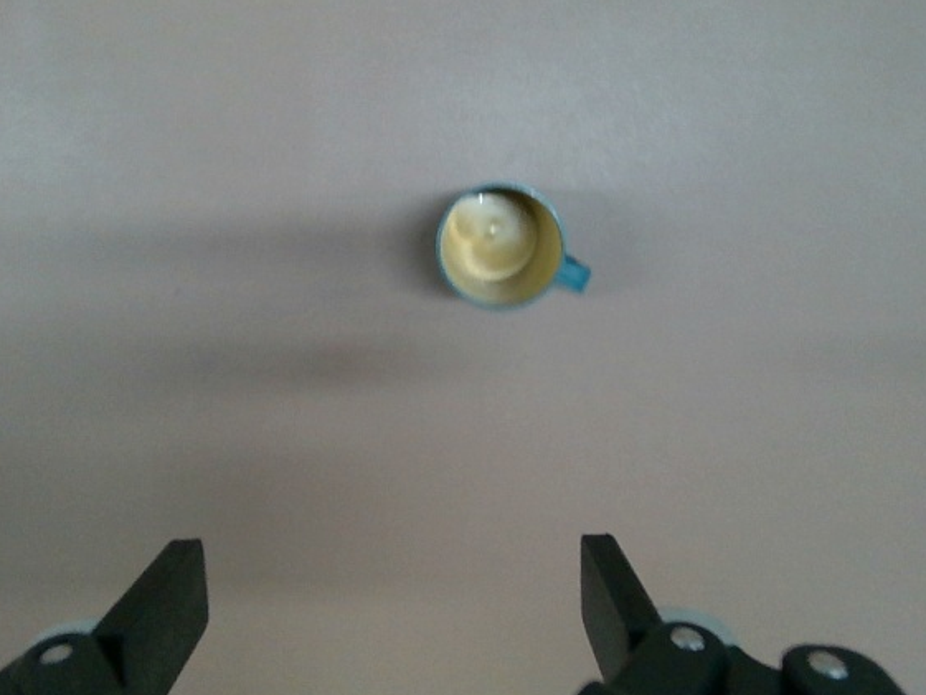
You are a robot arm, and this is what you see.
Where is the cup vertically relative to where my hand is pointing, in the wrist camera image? 3 inches up
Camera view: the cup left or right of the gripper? right
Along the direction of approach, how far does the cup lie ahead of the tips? 13 inches
